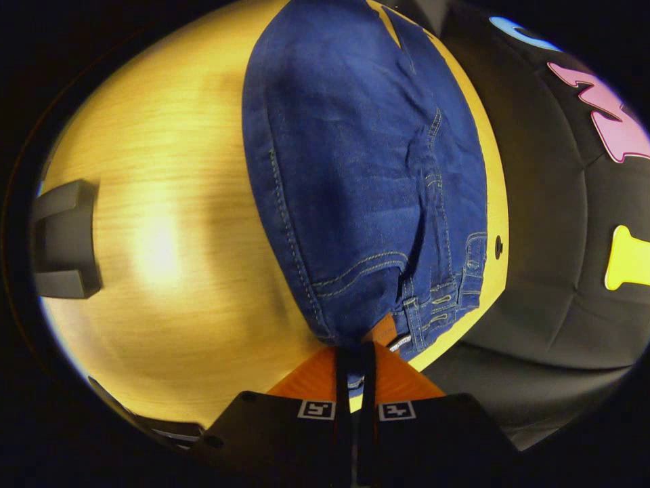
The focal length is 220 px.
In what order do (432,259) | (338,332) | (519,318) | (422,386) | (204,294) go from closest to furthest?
(422,386) < (204,294) < (338,332) < (432,259) < (519,318)

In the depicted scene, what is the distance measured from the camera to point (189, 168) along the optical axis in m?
0.09

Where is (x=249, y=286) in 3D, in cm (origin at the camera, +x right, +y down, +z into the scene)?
(-4.1, 2.5, 10.9)

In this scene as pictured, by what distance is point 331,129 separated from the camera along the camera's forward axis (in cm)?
11.4

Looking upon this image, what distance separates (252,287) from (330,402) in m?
0.08

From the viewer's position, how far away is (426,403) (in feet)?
0.18

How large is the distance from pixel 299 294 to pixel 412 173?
13.3 cm

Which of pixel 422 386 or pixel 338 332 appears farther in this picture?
pixel 338 332

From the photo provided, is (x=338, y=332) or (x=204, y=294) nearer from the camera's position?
(x=204, y=294)

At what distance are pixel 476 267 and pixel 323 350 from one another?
24.6 centimetres

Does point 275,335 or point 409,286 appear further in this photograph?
point 409,286

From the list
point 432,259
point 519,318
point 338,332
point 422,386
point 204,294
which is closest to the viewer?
point 422,386

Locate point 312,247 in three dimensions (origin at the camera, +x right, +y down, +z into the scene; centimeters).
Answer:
(-0.7, 0.2, 11.6)

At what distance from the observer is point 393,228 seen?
0.464 ft

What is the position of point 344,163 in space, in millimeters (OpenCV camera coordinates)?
(11, -55, 120)

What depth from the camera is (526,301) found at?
341 millimetres

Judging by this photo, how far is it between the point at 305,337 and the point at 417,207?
13.4 centimetres

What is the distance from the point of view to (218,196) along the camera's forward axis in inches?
3.86

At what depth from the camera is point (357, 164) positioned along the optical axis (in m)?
0.12

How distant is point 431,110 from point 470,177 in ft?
0.38

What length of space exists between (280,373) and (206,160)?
0.15 m

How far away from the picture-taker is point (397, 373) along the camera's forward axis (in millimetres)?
88

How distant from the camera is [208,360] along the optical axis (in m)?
0.10
